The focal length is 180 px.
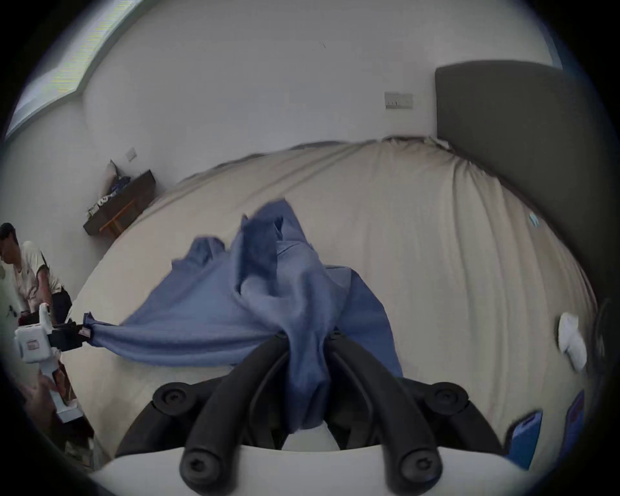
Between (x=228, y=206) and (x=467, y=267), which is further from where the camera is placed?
(x=228, y=206)

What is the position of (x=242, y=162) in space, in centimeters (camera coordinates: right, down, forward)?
(-43.4, -54.9, 104.4)

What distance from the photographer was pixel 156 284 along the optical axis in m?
0.343

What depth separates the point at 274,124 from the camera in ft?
3.128

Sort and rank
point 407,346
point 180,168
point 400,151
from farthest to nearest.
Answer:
point 180,168 → point 400,151 → point 407,346

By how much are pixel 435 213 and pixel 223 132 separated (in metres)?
1.277

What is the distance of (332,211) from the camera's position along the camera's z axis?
1.346 feet

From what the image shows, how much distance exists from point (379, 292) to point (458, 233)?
217 mm

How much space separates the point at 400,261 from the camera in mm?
270

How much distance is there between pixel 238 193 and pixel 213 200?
0.119m

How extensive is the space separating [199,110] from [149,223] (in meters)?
0.823

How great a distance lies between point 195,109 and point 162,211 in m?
0.757

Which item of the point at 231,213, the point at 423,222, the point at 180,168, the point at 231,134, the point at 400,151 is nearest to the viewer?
the point at 423,222

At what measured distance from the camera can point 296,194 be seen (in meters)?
0.511

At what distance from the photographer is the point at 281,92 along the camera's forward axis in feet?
2.652

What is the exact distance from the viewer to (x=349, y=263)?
0.290 meters

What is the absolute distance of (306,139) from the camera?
1009mm

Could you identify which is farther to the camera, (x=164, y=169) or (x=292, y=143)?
(x=164, y=169)

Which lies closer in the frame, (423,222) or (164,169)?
(423,222)

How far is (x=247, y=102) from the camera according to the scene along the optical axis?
2.794ft

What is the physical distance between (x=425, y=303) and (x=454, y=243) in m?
0.147

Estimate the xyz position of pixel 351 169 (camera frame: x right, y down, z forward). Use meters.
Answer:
(0.146, -0.278, 0.599)

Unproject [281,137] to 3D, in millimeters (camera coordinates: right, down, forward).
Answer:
(-179, -694, 1011)
